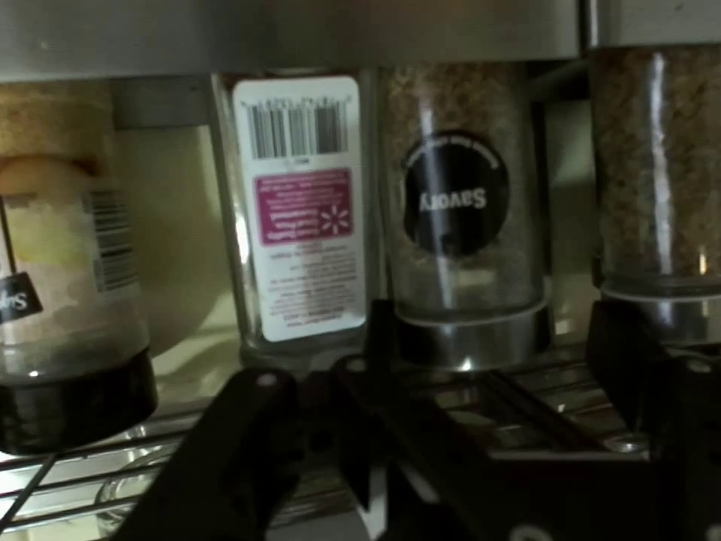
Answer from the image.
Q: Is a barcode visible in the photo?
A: Yes, a barcode is visible.
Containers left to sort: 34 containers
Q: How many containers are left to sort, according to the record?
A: 34 containers
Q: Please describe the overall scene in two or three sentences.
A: Several clear containers, some holding brown or tan contents, stand in a row on a wire rack beneath a metallic bar. One bears a white label with a barcode and a magenta panel, while another has a round black label with upside-down text. Dark gripper parts extend into the lower portion of the view.
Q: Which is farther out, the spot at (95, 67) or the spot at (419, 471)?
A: The spot at (95, 67).
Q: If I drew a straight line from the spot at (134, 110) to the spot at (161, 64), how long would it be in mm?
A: Approximately 80mm.
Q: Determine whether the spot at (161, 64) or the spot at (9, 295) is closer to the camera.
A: The spot at (161, 64).
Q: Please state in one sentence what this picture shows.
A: The picture shows a row of glass spice containers on a wire rack, with dark gripper parts in the foreground.
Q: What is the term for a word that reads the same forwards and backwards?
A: A palindrome
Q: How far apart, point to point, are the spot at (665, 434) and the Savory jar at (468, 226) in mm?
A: Approximately 64mm.
